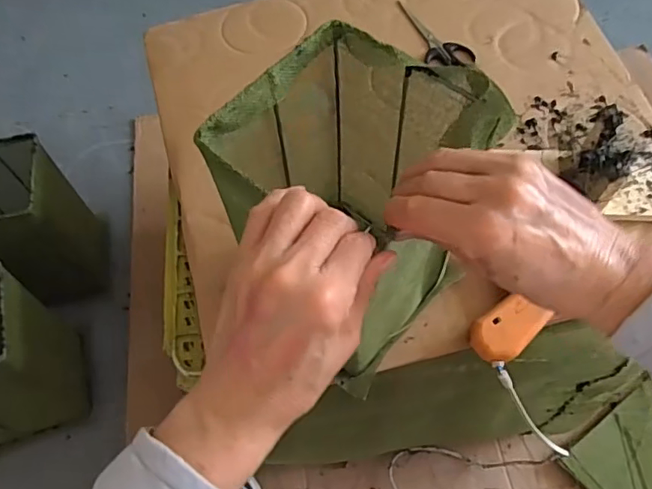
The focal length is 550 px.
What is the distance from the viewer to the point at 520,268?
266 millimetres

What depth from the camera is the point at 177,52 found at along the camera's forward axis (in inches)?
29.07

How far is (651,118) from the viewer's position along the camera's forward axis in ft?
2.11

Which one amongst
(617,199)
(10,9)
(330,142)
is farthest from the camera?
(10,9)

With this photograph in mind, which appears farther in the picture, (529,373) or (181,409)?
(529,373)

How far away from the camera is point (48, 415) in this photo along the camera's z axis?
2.627 feet

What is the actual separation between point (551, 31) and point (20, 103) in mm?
1048

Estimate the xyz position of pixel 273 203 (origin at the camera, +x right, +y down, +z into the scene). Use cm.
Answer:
(-2.7, -2.1, 28.3)

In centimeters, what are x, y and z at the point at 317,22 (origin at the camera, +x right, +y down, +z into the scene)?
(-1.2, -30.3, 74.5)

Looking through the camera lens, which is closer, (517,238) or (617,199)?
(517,238)

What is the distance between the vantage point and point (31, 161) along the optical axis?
2.512 ft

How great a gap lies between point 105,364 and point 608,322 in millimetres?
794

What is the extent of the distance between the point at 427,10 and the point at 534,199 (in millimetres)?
567

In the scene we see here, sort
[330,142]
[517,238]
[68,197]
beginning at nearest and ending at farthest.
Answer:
[517,238]
[330,142]
[68,197]

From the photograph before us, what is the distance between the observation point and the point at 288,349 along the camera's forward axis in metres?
0.26

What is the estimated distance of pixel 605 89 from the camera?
0.66 metres

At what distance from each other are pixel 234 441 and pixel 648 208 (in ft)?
1.66

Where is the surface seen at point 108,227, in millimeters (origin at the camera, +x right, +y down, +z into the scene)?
(-399, -31, 1001)

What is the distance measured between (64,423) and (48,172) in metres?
0.37

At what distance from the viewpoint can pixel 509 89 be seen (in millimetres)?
676

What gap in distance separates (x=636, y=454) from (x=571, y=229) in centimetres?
64.1

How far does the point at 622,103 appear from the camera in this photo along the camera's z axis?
65.8 centimetres

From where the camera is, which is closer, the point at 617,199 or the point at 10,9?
the point at 617,199
